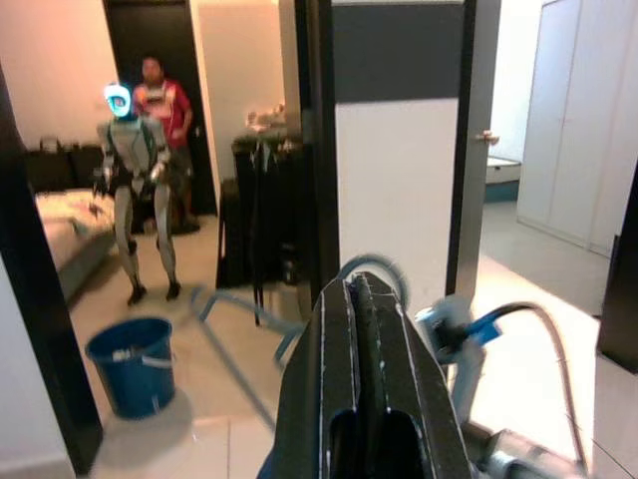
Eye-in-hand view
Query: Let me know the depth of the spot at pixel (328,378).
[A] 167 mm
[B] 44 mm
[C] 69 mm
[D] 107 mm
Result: C
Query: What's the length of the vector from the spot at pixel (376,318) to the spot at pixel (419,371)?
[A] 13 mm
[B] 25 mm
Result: A
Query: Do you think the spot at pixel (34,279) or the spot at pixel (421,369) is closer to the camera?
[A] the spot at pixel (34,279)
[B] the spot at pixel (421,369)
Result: B
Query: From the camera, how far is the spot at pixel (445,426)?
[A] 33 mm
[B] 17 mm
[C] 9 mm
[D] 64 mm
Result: D
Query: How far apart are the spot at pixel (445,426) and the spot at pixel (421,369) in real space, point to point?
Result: 11 mm
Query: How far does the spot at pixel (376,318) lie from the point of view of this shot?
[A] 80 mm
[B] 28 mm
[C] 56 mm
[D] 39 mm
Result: A
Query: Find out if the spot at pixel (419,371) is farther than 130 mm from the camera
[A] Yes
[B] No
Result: B
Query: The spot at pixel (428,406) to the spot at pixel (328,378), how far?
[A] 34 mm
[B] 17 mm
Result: B
